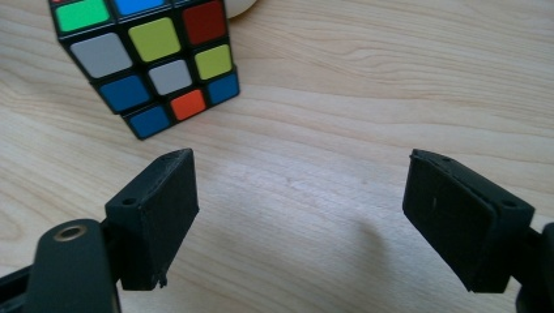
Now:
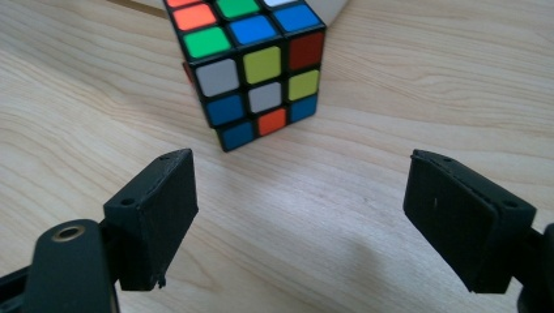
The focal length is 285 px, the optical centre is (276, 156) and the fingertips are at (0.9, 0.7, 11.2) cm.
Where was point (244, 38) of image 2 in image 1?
[126, 9]
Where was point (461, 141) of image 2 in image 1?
[389, 114]
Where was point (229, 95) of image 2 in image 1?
[125, 76]
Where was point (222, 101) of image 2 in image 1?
[118, 82]
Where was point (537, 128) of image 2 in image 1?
[461, 97]
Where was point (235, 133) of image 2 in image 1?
[147, 119]
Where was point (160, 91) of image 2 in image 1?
[70, 78]
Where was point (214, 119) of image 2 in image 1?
[115, 104]
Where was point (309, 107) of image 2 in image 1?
[230, 87]
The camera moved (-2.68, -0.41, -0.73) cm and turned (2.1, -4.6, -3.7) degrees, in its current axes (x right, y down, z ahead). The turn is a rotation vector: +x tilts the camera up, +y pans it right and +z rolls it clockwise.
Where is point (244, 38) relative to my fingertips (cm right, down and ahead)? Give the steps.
In image 1: (126, 9)
Lens distortion: small
Without the rotation = (126, 9) rotated by (-2.1, 4.6, 3.7) degrees = (165, 19)
Shift in x = 165 - 244 = -79 px
Pixels from centre = 165 - 276 = -111 px
Depth = (focal length × move right - pixels from centre × move ahead) / shift = (285 × (-2.68) - (-111) × (-0.73)) / (-79) = (-763.8 - 81.03) / (-79) = -844.83 / (-79) = 10.7 cm
Right of the camera = (x - centre x) × depth / focal length = (244 - 276) × 10.7 / 285 = -1.2 cm
Down from the camera = (y - centre y) × depth / focal length = (38 - 156) × 10.7 / 285 = -4.4 cm
From the fingertips = (right, down, depth) - fingertips = (-1.2, -4.4, 10.7) - (0.9, 0.7, 11.2) = (-2.1, -5.1, -0.5) cm
Between the fingers? no
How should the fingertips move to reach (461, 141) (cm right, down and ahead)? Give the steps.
In image 1: (389, 114)
Lens distortion: small
Without the rotation = (389, 114) rotated by (-2.1, 4.6, 3.7) degrees = (418, 132)
Shift in x = 418 - 461 = -43 px
Pixels from centre = 418 - 276 = 142 px
Depth = (focal length × move right - pixels from centre × move ahead) / shift = (285 × (-2.68) - 142 × (-0.73)) / (-43) = (-763.8 - (-103.66)) / (-43) = -660.14 / (-43) = 15.4 cm
Right of the camera ≈ 10.2 cm
Down from the camera ≈ -0.8 cm
From the fingertips = (right, down, depth) - fingertips = (10.2, -0.8, 15.4) - (0.9, 0.7, 11.2) = (9.3, -1.5, 4.2) cm
Between the fingers? no
